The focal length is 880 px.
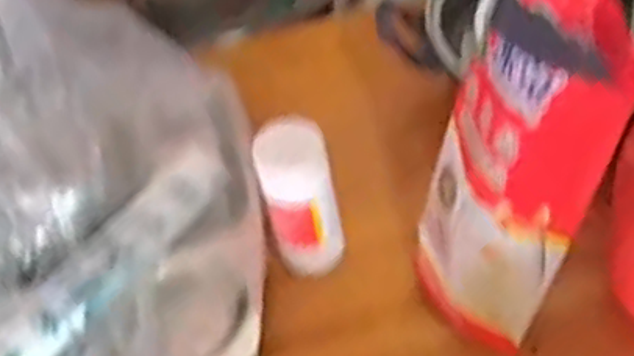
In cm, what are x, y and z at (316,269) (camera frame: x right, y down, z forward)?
(0.0, 7.2, 69.0)

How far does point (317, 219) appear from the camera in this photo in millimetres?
643

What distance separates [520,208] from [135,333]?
0.30 metres

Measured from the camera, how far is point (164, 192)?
70.9cm

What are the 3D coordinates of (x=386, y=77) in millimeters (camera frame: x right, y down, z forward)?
(67, -96, 843)

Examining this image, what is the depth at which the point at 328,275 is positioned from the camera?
2.249ft

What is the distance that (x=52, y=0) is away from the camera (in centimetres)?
71.1

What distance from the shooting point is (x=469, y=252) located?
22.94 inches

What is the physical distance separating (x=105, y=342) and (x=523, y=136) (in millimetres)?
345

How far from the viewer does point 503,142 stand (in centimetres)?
53.6

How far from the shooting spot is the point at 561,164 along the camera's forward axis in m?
0.51

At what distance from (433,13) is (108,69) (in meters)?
0.27

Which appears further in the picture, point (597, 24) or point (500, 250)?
point (500, 250)

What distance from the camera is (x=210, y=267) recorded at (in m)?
0.69

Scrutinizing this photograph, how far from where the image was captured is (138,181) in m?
0.75

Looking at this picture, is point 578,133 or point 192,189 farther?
point 192,189

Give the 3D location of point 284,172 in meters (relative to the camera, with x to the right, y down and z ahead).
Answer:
(-0.022, -0.004, 0.630)

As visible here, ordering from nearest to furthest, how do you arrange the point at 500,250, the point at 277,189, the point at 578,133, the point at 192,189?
the point at 578,133
the point at 500,250
the point at 277,189
the point at 192,189

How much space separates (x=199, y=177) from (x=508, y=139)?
0.28 meters

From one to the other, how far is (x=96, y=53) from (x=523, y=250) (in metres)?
0.39

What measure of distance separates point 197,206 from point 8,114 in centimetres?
15.3

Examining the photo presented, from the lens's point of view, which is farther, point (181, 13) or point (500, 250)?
point (181, 13)

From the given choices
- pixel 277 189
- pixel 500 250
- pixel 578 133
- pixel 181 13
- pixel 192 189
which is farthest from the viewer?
pixel 181 13
